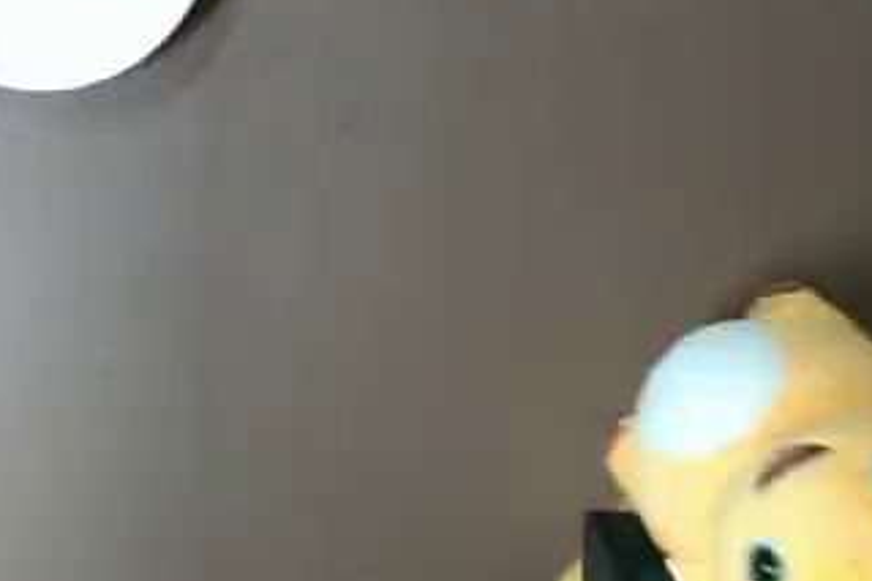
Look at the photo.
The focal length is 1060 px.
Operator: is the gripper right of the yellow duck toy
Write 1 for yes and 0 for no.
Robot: 0
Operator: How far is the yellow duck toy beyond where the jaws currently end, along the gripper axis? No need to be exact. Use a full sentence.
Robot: Projected onto the approach axis, the distance from the fingertips to the yellow duck toy comes to 0.21 metres.
